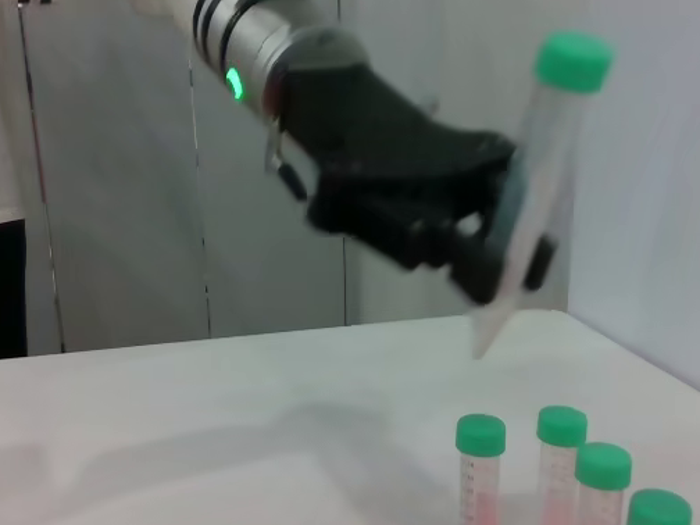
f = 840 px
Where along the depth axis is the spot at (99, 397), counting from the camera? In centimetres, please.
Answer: about 69.9 cm
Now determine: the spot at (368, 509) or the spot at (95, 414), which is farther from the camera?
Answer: the spot at (95, 414)
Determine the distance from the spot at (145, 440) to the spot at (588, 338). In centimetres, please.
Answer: about 45.2 cm
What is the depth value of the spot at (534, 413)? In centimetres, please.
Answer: about 66.8 cm
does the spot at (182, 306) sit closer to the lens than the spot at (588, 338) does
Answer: no
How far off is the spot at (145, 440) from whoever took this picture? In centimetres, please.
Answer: about 62.3 cm
